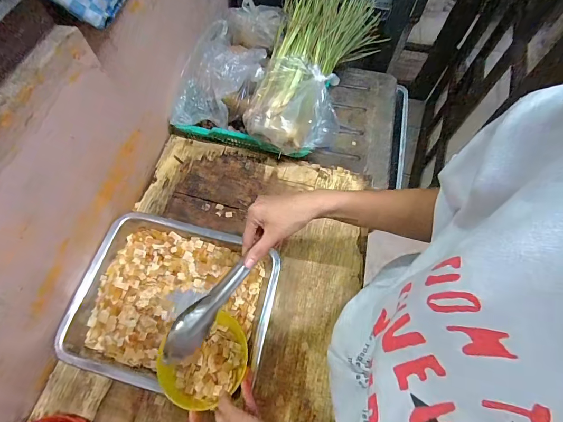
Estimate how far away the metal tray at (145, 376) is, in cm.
54.1
